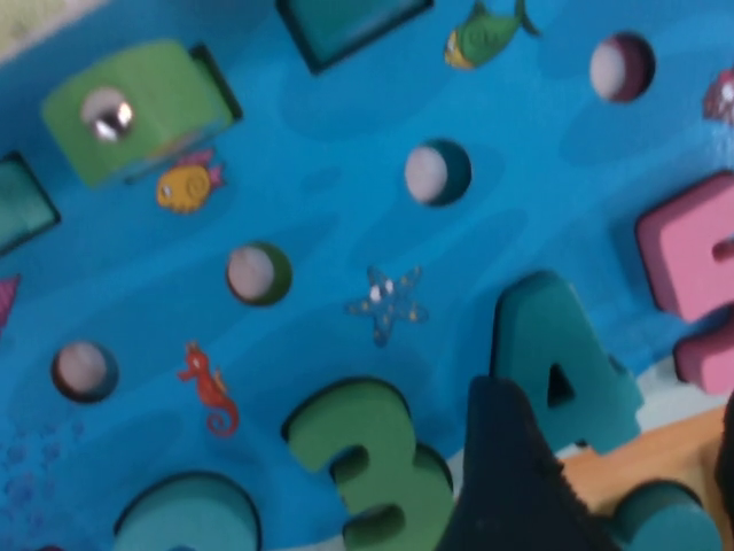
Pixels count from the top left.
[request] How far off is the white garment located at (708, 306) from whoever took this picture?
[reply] I don't see the white garment anywhere in the frame.
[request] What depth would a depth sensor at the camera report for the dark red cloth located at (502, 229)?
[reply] I can't tell, because I don't see any dark red cloth.
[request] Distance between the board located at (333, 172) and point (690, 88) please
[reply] Approximately 6.5 cm.
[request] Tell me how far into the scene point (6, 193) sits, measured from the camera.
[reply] 11.6 cm or so.
